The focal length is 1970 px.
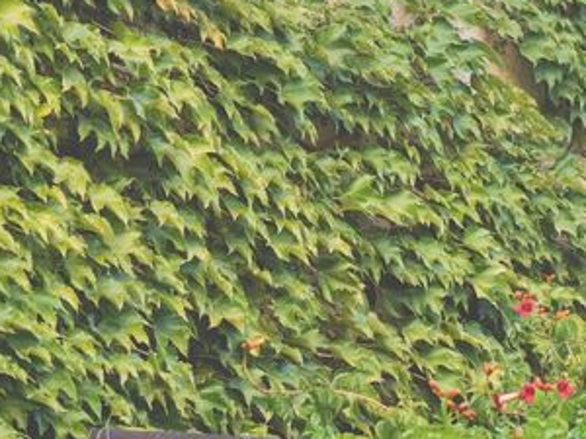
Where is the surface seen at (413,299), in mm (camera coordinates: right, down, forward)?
(344, 230, 5650)

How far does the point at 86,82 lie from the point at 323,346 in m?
1.01

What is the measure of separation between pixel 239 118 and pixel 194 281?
477mm

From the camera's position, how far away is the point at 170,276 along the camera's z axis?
483 centimetres

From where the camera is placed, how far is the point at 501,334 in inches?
234

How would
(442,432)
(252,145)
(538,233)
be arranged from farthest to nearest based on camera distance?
(538,233)
(252,145)
(442,432)

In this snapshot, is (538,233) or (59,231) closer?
(59,231)

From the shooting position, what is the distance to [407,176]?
5.67 m

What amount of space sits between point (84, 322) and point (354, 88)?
1325 mm

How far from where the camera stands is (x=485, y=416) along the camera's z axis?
16.1 ft

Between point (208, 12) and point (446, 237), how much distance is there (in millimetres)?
1077

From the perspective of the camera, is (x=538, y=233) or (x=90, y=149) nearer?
(x=90, y=149)

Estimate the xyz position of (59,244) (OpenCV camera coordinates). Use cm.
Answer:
(-54, 6, 460)

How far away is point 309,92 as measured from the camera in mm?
5368

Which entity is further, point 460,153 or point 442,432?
point 460,153

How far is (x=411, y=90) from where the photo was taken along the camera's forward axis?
5.77 meters

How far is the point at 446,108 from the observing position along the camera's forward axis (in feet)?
19.5

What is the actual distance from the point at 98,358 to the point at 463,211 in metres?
1.59

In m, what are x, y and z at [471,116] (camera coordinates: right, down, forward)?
(0.55, -0.32, 6.08)

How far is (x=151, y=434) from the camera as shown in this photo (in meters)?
4.44

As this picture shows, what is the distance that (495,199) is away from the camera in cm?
600

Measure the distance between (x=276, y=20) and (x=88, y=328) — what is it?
115 cm

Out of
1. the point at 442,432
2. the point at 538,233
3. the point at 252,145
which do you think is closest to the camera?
the point at 442,432
